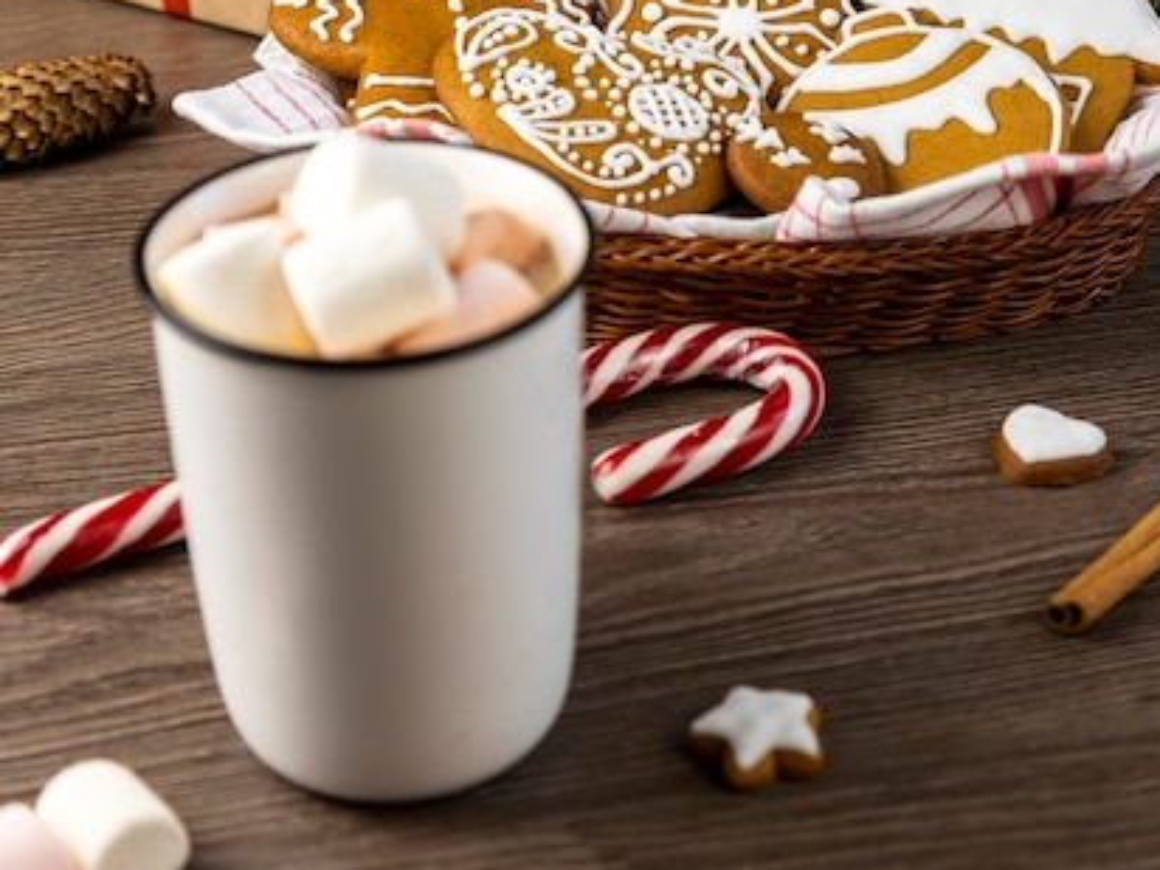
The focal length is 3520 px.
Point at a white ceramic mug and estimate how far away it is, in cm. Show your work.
Location: (384, 516)
Edge pixels: (401, 798), (423, 145)
Size in pixels = √((423 − 401)² + (798 − 145)²) = 653 px
True size ≈ 12.9 cm
Depth = focal length × true size ÷ size in pixels = 3520 × 12.9 ÷ 653 = 69.5 cm
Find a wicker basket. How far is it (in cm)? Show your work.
Location: (877, 277)
Edge pixels: (589, 299), (1141, 254)
Size in pixels = √((1141 − 589)² + (299 − 254)²) = 554 px
True size ≈ 13.4 cm
Depth = focal length × true size ÷ size in pixels = 3520 × 13.4 ÷ 554 = 85.1 cm
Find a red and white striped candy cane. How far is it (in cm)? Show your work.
Location: (716, 432)
Edge pixels: (595, 457), (817, 373)
Size in pixels = √((817 − 595)² + (457 − 373)²) = 237 px
True size ≈ 5.6 cm
Depth = focal length × true size ÷ size in pixels = 3520 × 5.6 ÷ 237 = 83.2 cm
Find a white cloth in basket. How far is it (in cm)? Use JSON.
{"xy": [823, 212], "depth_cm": 82.3}
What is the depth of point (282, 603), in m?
0.694
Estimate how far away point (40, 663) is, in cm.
75.5
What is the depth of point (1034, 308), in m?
0.878
